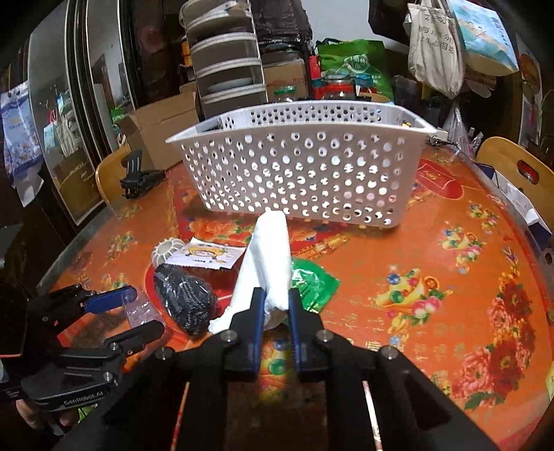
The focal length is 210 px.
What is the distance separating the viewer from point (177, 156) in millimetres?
545

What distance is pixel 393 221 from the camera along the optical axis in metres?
0.206

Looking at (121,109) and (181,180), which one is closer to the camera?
(181,180)

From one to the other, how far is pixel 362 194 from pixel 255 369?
0.597 feet

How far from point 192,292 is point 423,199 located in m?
0.326

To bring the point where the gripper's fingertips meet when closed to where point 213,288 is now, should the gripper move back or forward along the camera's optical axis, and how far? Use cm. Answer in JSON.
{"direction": "forward", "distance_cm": 7.3}

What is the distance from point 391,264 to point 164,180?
1.675ft

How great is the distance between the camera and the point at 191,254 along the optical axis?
19.2 centimetres

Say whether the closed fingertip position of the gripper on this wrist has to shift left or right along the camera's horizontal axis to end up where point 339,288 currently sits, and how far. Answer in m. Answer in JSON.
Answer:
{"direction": "right", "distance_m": 0.058}

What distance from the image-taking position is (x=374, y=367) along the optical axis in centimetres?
5.9

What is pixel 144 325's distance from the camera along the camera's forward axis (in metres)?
0.136

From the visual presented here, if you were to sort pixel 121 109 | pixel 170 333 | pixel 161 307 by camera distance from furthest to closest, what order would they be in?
1. pixel 121 109
2. pixel 161 307
3. pixel 170 333

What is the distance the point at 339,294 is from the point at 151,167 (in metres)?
0.557

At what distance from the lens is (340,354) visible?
6.3 centimetres

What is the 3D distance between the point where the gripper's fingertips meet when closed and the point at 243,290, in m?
0.027

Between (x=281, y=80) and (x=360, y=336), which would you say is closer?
(x=360, y=336)

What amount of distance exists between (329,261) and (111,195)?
67.7 cm

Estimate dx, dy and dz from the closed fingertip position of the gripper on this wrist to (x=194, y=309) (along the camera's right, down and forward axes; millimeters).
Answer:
(-60, 16, 15)

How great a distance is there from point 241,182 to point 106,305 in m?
0.195

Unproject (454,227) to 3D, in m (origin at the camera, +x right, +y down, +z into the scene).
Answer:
(0.241, -0.015, 0.209)

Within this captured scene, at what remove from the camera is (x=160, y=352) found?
61mm

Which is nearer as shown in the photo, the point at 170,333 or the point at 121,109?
the point at 170,333

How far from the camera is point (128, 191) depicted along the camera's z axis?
43.4 cm

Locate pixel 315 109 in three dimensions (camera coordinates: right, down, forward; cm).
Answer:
(7.3, -22.4, 31.5)

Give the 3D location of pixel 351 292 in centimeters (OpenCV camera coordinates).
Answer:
(6.9, 4.8, 17.7)

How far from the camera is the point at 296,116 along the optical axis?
336 millimetres

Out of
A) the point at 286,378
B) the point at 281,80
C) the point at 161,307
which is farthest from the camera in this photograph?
the point at 281,80
